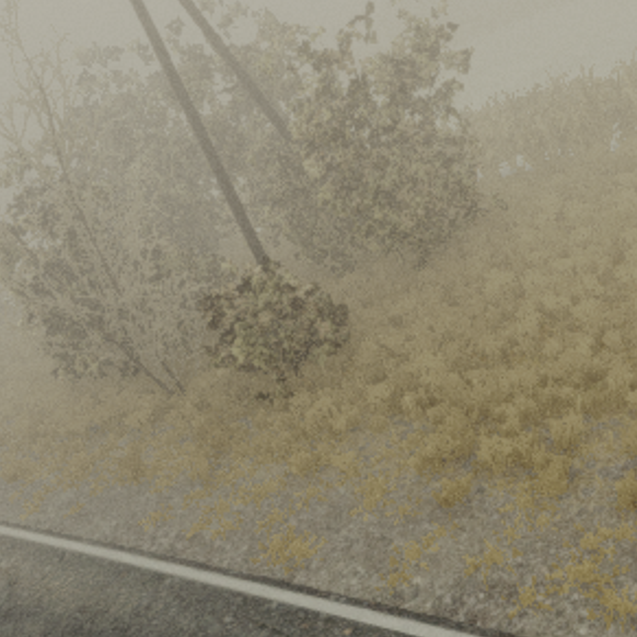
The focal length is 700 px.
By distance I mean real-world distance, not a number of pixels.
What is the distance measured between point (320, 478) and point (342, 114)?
701 cm

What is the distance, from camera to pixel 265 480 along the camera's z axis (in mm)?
11260

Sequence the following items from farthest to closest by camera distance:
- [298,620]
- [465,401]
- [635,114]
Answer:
[635,114] → [465,401] → [298,620]

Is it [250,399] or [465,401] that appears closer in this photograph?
[465,401]

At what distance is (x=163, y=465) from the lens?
13702mm

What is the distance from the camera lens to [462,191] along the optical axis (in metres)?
14.7

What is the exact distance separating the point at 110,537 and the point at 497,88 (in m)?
26.7

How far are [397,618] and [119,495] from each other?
755 cm

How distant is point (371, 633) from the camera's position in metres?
7.60

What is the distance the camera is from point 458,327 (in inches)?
509

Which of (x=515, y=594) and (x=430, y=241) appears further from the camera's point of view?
(x=430, y=241)

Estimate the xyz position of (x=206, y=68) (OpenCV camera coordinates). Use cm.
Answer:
(-288, -664, 1900)

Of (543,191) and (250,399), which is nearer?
(250,399)

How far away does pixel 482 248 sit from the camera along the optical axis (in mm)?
15425

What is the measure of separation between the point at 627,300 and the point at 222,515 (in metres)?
7.54

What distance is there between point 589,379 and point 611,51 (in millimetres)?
22656

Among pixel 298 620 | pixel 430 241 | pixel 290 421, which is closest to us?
pixel 298 620

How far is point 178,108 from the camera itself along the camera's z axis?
20.8 m

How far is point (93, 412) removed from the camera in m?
16.2

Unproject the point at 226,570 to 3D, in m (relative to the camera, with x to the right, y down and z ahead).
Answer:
(-1.24, 3.52, 9.95)

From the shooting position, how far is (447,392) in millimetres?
10718

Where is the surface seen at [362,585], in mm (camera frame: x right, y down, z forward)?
(563, 3233, 8455)

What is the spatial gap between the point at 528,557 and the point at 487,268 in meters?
7.59
